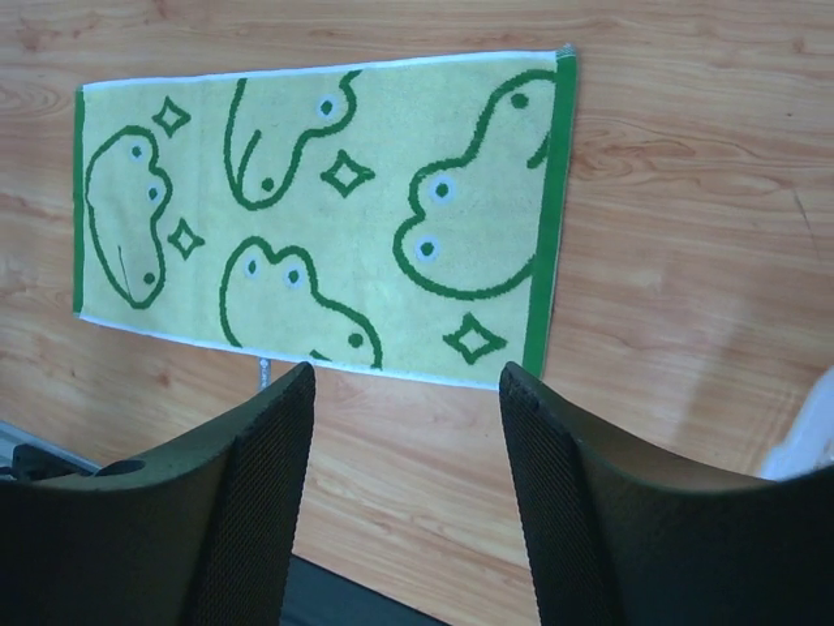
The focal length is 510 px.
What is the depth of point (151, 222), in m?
0.484
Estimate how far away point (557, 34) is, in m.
0.341
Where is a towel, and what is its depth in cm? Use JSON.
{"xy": [357, 218], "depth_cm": 40.1}
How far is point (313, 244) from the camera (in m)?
0.418
